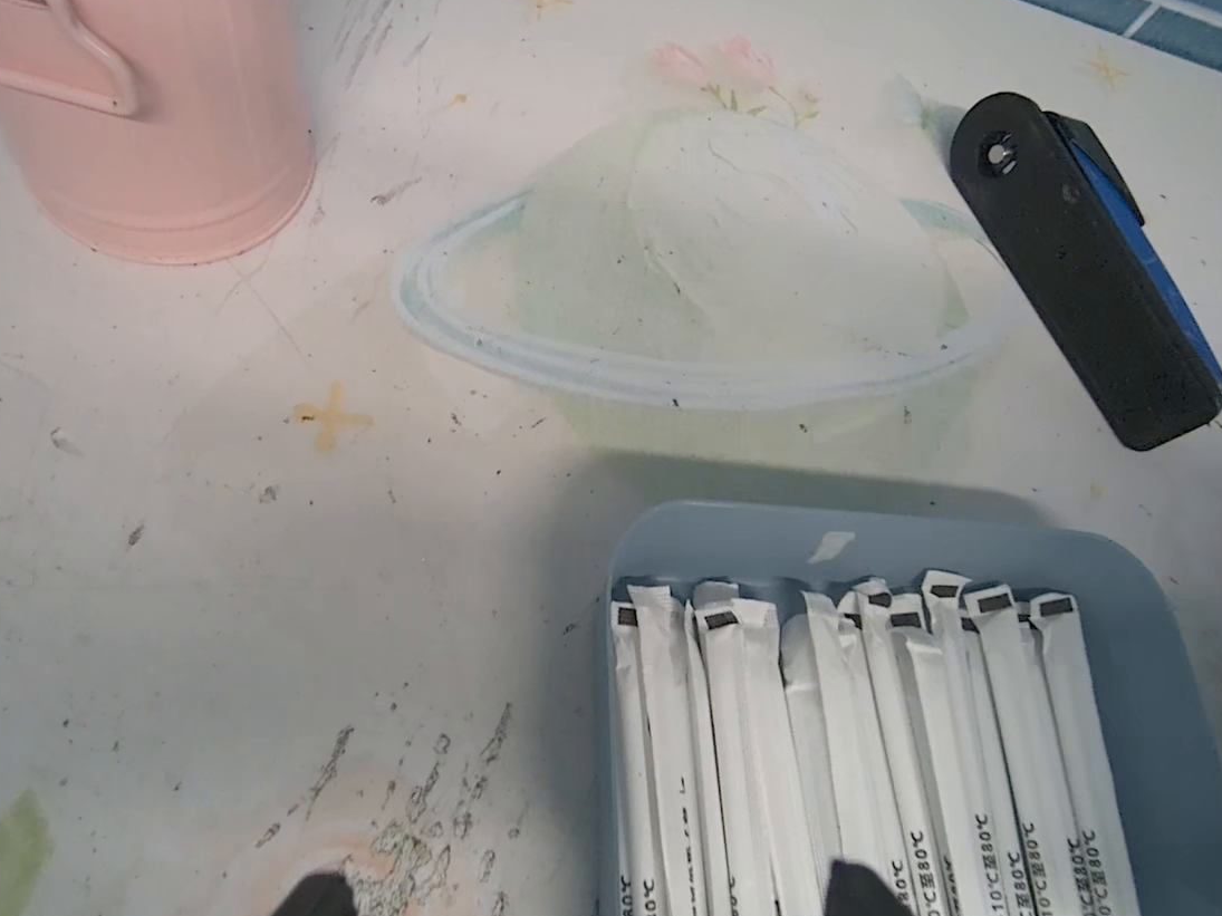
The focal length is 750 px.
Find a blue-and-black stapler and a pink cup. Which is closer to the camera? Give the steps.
Blue-and-black stapler: pixel (1091, 281), depth ≈ 31.6 cm
Pink cup: pixel (93, 28), depth ≈ 17.3 cm
Comparison: 17.3 < 31.6
Closer to the camera: pink cup
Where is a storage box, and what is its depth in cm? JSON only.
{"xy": [1162, 619], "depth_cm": 23.8}
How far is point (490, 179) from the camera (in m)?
0.290
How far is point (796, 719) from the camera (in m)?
0.227
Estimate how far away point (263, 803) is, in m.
0.197
